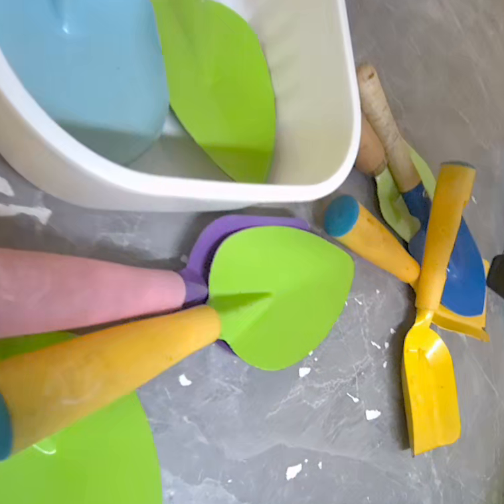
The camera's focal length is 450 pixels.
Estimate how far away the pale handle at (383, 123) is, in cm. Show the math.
Real size ≈ 9.1 cm
Endpoints: (359, 66), (411, 190)
Apparent size = √((411 − 359)² + (190 − 66)²) = 134 px
Depth = focal length × real size ÷ apparent size = 450 × 9.1 ÷ 134 = 30.6 cm
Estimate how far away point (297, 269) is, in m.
0.261
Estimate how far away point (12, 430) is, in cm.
12.0
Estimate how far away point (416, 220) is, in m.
0.356
